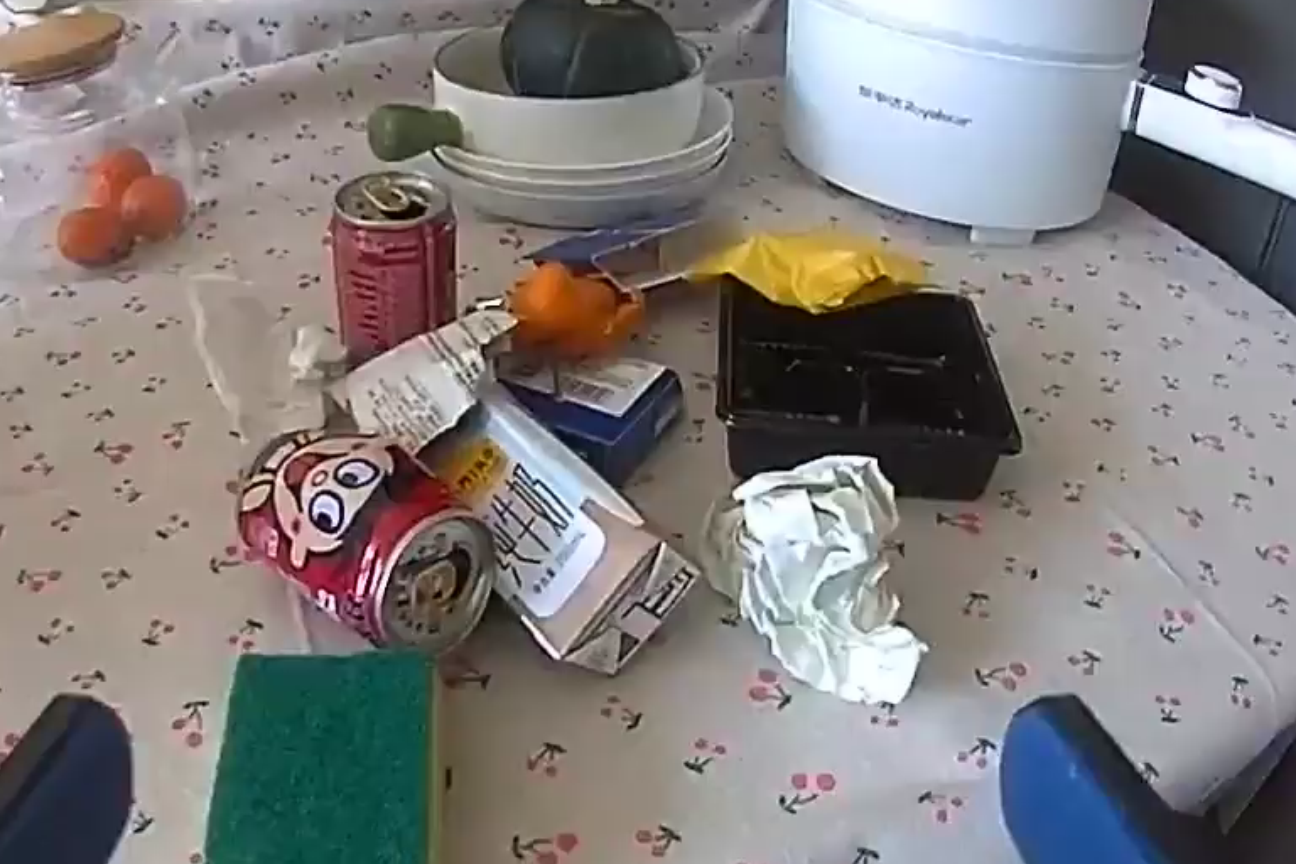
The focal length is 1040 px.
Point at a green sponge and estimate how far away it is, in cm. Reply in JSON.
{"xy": [321, 832], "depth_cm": 24.8}
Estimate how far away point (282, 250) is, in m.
0.549
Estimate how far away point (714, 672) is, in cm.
32.9
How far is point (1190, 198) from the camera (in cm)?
69.0
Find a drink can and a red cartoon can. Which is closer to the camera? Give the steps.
Drink can: pixel (397, 223), depth ≈ 40.1 cm
Red cartoon can: pixel (350, 520), depth ≈ 30.4 cm
Depths: 30.4 < 40.1
Closer: red cartoon can
